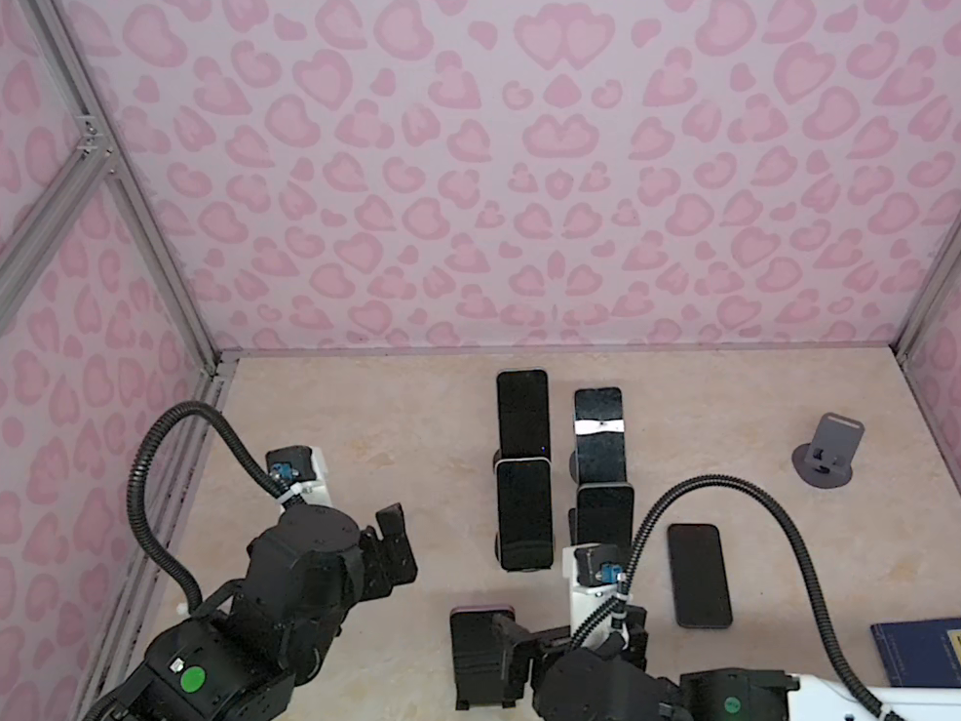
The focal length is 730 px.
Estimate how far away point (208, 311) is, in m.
1.193
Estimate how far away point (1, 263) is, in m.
0.768
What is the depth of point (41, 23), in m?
0.820
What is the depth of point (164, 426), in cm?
45.4
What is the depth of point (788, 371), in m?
1.211
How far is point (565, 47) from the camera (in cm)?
89.8
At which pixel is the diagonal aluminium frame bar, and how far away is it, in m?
(85, 163), 0.892 m
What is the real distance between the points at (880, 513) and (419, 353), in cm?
75.2
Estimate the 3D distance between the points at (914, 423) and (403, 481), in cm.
79.9
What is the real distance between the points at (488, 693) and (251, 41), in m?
0.824
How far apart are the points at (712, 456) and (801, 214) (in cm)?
37.9
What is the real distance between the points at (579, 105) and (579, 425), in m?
0.423
